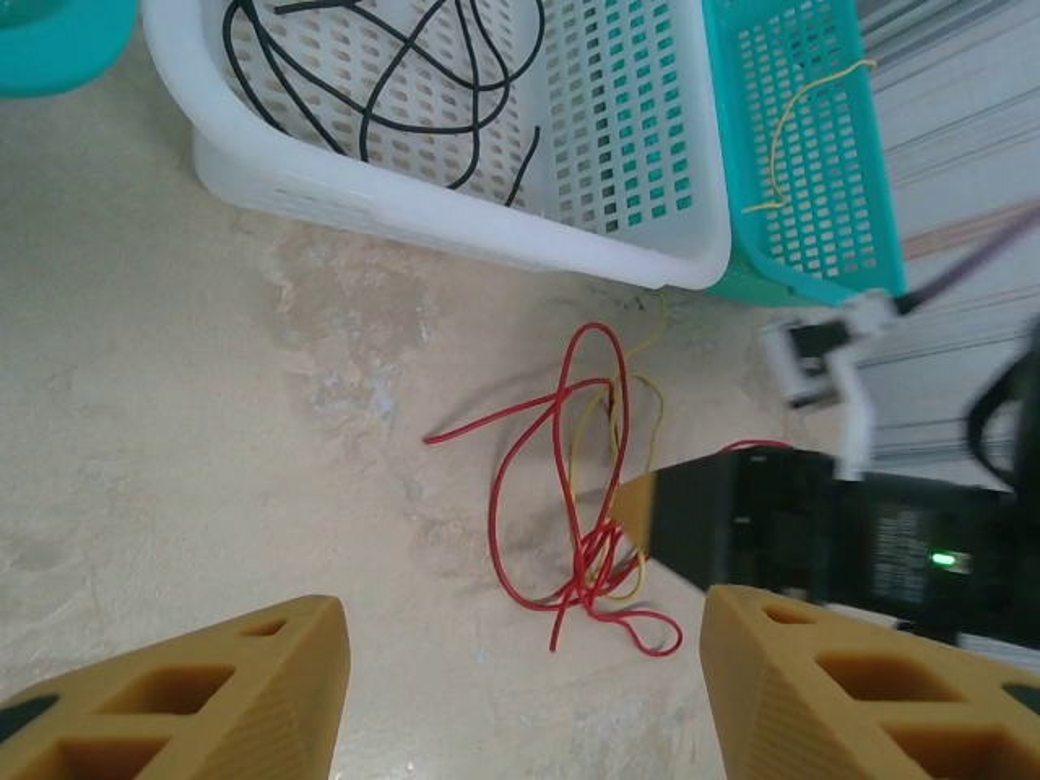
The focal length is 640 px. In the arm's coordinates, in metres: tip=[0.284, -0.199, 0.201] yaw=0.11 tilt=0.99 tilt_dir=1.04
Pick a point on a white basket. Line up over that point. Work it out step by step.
White basket: at (623, 195)
Where the gripper would land: (174, 586)
Gap right in the picture ≈ 0.182 m
Gap up in the picture ≈ 0.206 m
Picture right, in the arm's axes = (cos(yaw), sin(yaw)) = (cos(0.11), sin(0.11)) = (0.994, 0.110)
Picture up, in the arm's axes = (-sin(yaw), cos(yaw)) = (-0.110, 0.994)
Move = gap right * picture right + gap up * picture up = 0.182 * (0.994, 0.110) + 0.206 * (-0.110, 0.994) = (0.158, 0.225) m
Target = tip + move = (0.284, -0.199) + (0.158, 0.225) = (0.442, 0.026) m
Length of the move = sqrt(0.158^2 + 0.225^2) = 0.275 m
Lined up before moving (within 0.02 m)? 0.275 >= 0.02, so no
